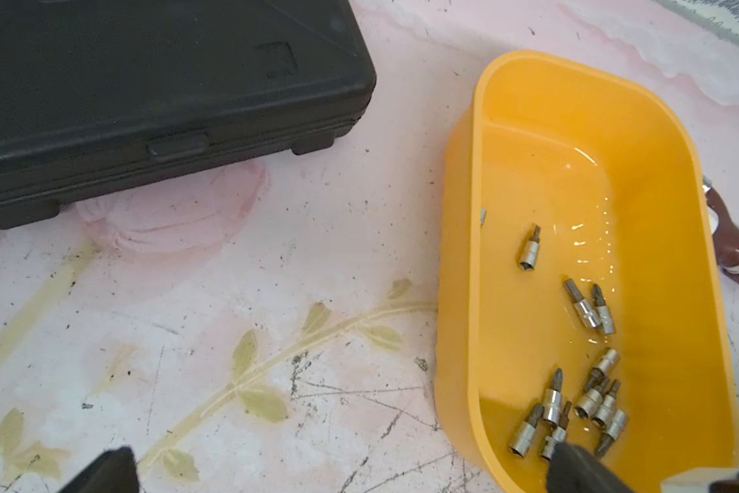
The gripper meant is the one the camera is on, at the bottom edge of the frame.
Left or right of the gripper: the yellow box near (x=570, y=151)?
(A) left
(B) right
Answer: (B) right
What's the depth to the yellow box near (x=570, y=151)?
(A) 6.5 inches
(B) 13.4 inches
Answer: (B) 13.4 inches
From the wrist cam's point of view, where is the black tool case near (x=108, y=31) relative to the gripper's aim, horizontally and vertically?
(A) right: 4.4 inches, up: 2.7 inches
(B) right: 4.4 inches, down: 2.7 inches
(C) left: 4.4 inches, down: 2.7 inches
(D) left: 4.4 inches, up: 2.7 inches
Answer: (D) left: 4.4 inches, up: 2.7 inches
